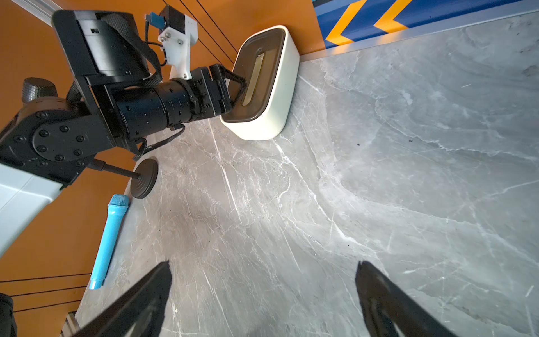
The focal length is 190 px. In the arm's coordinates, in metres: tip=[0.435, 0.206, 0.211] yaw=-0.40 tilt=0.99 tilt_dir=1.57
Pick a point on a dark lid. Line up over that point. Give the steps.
Dark lid: at (259, 57)
Going straight down, the gripper lands at: (340, 262)
Gap right in the picture ≈ -0.089 m
Gap up in the picture ≈ 0.334 m
Picture right, in the arm's axes = (cos(yaw), sin(yaw)) = (cos(-0.40), sin(-0.40)) = (0.921, -0.389)
Picture up, in the arm's axes = (-sin(yaw), cos(yaw)) = (0.389, 0.921)
Move = gap right × picture right + gap up × picture up = -0.089 × (0.921, -0.389) + 0.334 × (0.389, 0.921) = (0.048, 0.342) m
Goal = tip + move = (0.435, 0.206) + (0.048, 0.342) = (0.483, 0.548) m
Length of the move = √(0.048² + 0.342²) = 0.345 m
Lined up already (within 0.02 m)? 0.345 ≥ 0.02, so no
